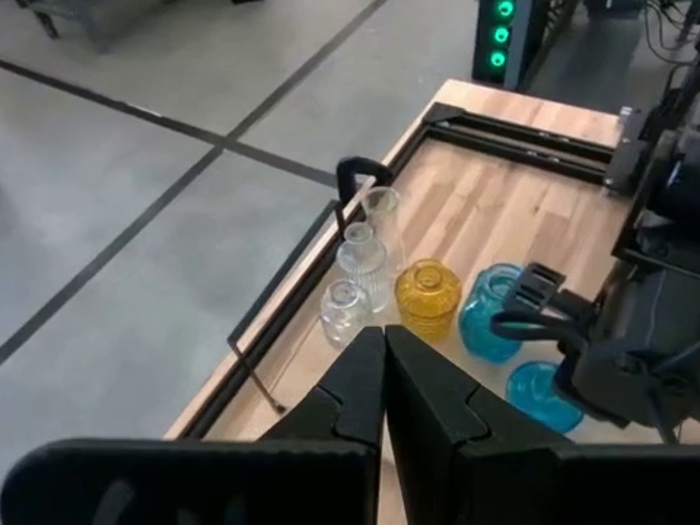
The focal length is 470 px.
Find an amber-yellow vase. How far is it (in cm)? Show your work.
Location: (426, 283)
Opposite edges: (398, 277), (454, 317)
Apparent span = √((454 - 398)² + (317 - 277)²) = 69 px
True span ≈ 7.4 cm
Distance = focal length × true span / apparent span = 470 × 7.4 / 69 = 50.4 cm
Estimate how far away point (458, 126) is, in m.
0.852
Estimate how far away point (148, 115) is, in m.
2.561
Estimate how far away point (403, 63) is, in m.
2.625
